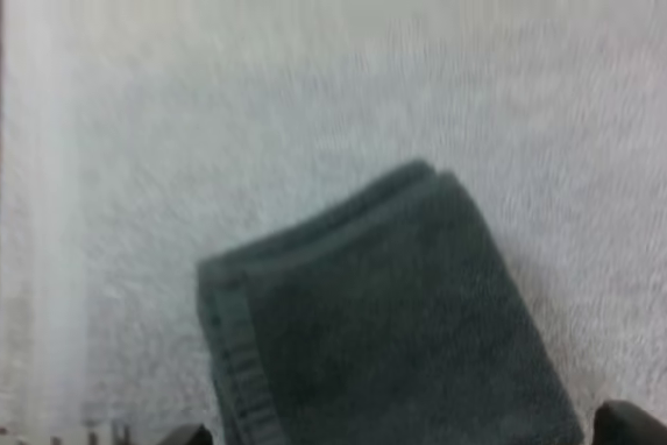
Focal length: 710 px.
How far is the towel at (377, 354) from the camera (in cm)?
33.6
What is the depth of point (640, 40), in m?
0.399
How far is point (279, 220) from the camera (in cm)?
39.2
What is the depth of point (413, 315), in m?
0.340
